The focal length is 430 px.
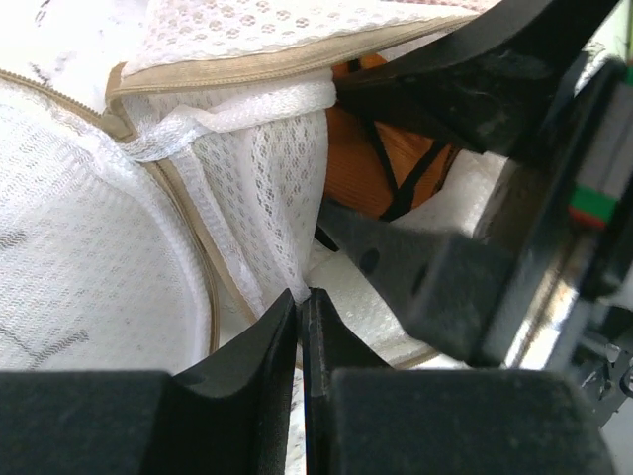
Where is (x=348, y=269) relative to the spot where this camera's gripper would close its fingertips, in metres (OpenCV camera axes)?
(0.021, -0.005, 0.056)

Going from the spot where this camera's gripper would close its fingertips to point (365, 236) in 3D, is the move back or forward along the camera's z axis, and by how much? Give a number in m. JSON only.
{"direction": "back", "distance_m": 0.027}

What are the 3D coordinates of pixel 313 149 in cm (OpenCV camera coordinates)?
(-0.1, -2.7, 13.1)

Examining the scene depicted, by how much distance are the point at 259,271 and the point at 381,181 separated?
0.234 feet

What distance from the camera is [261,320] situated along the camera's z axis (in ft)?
0.36

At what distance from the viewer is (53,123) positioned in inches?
5.55

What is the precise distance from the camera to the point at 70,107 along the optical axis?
14.3cm

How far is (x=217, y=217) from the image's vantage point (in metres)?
0.14

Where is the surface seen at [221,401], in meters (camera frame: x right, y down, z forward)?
(-0.009, 0.016, 0.041)

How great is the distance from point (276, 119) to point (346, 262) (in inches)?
3.85

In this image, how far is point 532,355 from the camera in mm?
78

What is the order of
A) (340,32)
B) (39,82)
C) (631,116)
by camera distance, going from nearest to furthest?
(631,116) → (340,32) → (39,82)

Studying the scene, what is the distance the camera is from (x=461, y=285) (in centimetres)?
7.9

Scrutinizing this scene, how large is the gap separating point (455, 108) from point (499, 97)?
1.7 centimetres

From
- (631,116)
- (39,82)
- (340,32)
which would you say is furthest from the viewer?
(39,82)

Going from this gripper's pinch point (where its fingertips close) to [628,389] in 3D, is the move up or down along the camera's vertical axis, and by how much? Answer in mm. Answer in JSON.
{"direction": "down", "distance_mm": 131}

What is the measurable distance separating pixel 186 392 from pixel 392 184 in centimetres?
16.1

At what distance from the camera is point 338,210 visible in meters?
0.14

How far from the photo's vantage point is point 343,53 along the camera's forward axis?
0.12 m

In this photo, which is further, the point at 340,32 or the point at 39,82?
the point at 39,82

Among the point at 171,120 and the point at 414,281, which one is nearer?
the point at 414,281

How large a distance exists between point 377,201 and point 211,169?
78 millimetres

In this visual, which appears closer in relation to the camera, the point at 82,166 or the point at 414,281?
the point at 414,281

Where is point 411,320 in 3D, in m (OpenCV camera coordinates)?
(0.018, 0.016, 0.080)

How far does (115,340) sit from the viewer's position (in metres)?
0.15

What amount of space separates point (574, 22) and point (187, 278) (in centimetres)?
14.3

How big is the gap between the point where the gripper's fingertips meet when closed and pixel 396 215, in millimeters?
66
